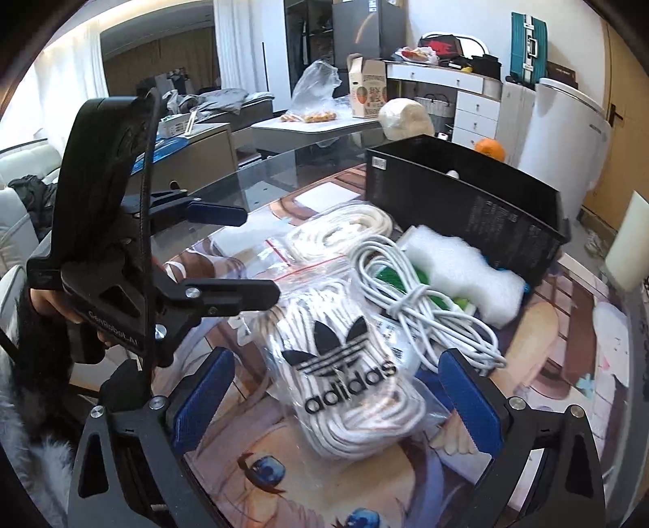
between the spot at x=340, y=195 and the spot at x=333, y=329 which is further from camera spot at x=340, y=195
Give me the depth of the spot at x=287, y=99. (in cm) 247.5
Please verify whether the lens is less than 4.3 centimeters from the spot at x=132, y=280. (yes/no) No
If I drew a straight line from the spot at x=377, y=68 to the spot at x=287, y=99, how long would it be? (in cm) 217.2
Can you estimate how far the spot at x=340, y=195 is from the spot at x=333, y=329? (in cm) 20.3
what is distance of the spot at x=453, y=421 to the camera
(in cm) 11.5
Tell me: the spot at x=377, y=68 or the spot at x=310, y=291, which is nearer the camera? spot at x=310, y=291
